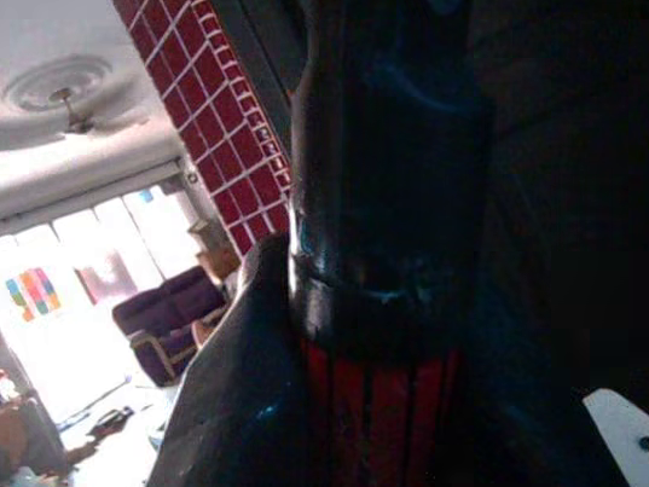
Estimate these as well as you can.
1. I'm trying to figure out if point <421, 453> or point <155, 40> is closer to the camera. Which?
point <421, 453>
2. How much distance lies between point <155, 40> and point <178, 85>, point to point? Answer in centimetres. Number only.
6.5
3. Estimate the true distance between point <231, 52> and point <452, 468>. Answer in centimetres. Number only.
57.6
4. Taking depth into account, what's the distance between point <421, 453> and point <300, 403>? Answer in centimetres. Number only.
1.7
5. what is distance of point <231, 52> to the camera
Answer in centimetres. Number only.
56.6
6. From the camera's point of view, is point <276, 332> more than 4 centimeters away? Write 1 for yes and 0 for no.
1
